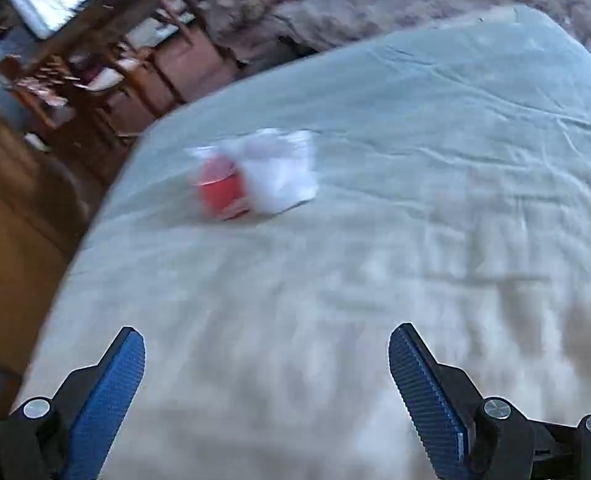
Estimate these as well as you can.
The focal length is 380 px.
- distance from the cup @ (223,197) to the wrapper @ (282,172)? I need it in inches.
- The wrapper @ (282,172) lies at a distance from the cup @ (223,197) of about 2.0 in.
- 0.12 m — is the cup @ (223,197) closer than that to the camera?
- no
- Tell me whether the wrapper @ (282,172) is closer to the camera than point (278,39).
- yes
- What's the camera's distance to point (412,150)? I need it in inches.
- From where the picture was taken, point (412,150) is about 8.7 in away.
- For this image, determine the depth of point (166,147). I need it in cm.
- Point (166,147) lies at roughly 37.2 cm from the camera.
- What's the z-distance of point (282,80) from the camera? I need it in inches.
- From the lens, point (282,80) is about 13.5 in away.
